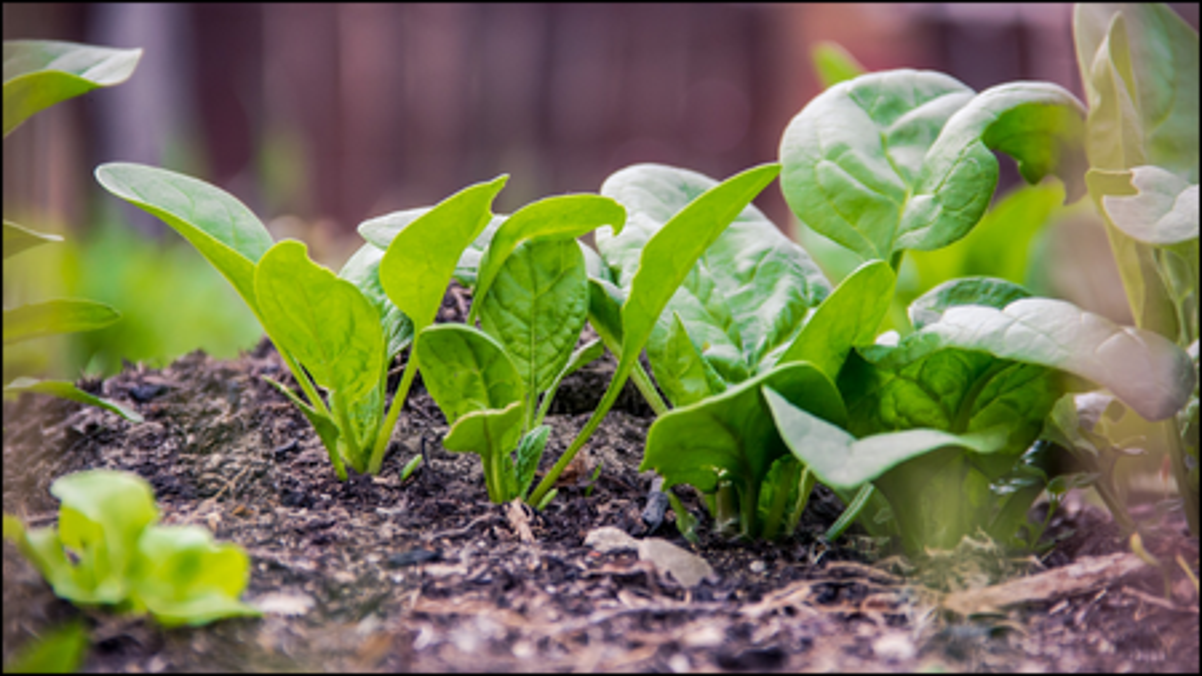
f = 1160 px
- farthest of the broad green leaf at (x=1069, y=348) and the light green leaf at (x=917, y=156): the light green leaf
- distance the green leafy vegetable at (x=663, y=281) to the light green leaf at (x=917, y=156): 11.0 cm
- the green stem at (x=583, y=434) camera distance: 36.8 cm
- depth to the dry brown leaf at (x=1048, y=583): 31.6 cm
